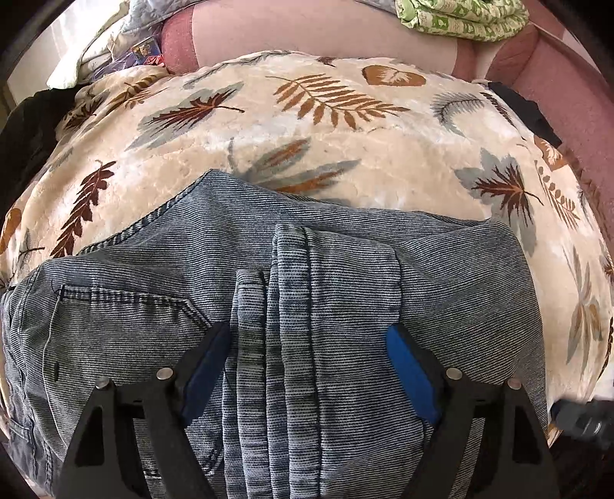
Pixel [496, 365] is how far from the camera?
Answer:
9.2 centimeters
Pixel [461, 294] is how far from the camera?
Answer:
11.2 centimeters
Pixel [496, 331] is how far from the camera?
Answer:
10.0 centimeters
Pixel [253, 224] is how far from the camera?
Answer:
13.2 centimeters
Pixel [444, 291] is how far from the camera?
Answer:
11.4 centimeters
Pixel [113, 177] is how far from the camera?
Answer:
17.2 centimeters
